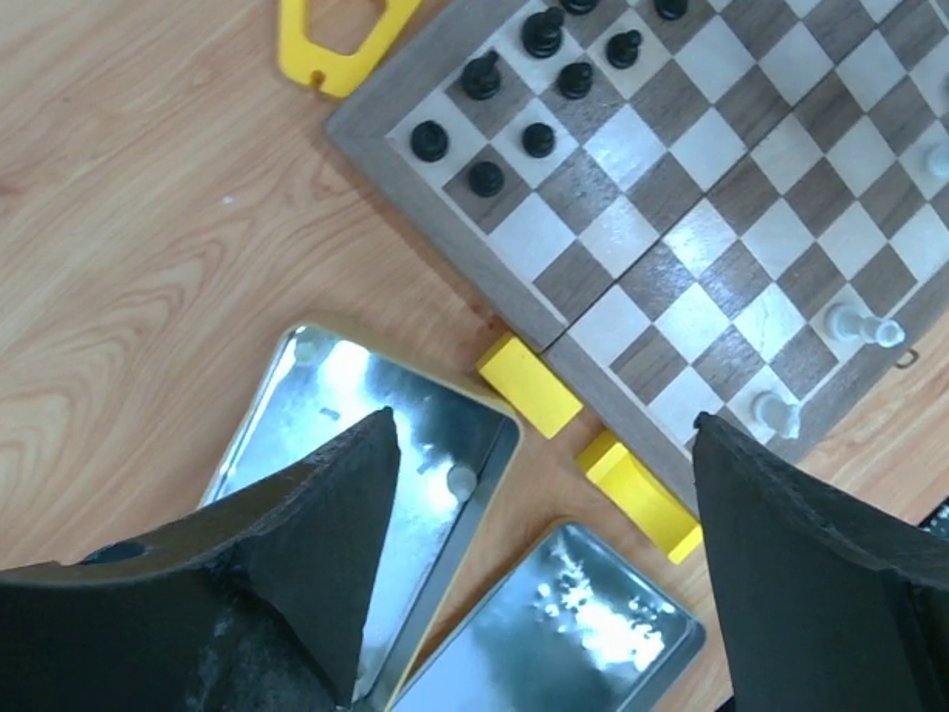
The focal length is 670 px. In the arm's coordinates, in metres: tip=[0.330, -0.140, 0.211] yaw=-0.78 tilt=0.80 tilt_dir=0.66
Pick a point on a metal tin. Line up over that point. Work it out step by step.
Metal tin: at (579, 641)
Spot straight below the gripper: (495, 344)
Gap right in the image ≈ 0.050 m
Gap up in the image ≈ -0.171 m
Image right, in the arm's axes = (cos(yaw), sin(yaw)) = (cos(-0.78), sin(-0.78)) = (0.711, -0.703)
Image up, in the arm's axes = (-sin(yaw), cos(yaw)) = (0.703, 0.711)
Move = gap right · image right + gap up · image up = 0.050 · (0.711, -0.703) + (-0.171) · (0.703, 0.711) = (-0.085, -0.157) m
Goal = tip + move = (0.330, -0.140) + (-0.085, -0.157) = (0.245, -0.297) m
Distance to move = √((-0.085)² + (-0.157)²) = 0.179 m
Lined up to begin with (within 0.02 m)? 0.179 ≥ 0.02, so no
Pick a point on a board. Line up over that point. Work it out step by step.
Board: at (734, 201)
Spot straight below the gripper: (495, 344)
Gap right in the image ≈ 0.117 m
Gap up in the image ≈ 0.072 m
Image right, in the arm's axes = (cos(yaw), sin(yaw)) = (cos(-0.78), sin(-0.78)) = (0.711, -0.703)
Image up, in the arm's axes = (-sin(yaw), cos(yaw)) = (0.703, 0.711)
Move = gap right · image right + gap up · image up = 0.117 · (0.711, -0.703) + 0.072 · (0.703, 0.711) = (0.134, -0.031) m
Goal = tip + move = (0.330, -0.140) + (0.134, -0.031) = (0.464, -0.171) m
Distance to move = √(0.134² + (-0.031)²) = 0.138 m
Lined up to begin with (within 0.02 m)? 0.138 ≥ 0.02, so no
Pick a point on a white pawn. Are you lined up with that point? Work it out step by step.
White pawn: at (852, 325)
Spot straight below the gripper: (495, 344)
Gap right in the image ≈ 0.180 m
Gap up in the image ≈ 0.012 m
Image right, in the arm's axes = (cos(yaw), sin(yaw)) = (cos(-0.78), sin(-0.78)) = (0.711, -0.703)
Image up, in the arm's axes = (-sin(yaw), cos(yaw)) = (0.703, 0.711)
Move = gap right · image right + gap up · image up = 0.180 · (0.711, -0.703) + 0.012 · (0.703, 0.711) = (0.136, -0.118) m
Goal = tip + move = (0.330, -0.140) + (0.136, -0.118) = (0.466, -0.258) m
Distance to move = √(0.136² + (-0.118)²) = 0.180 m
Lined up (within 0.02 m)? 0.180 ≥ 0.02, so no
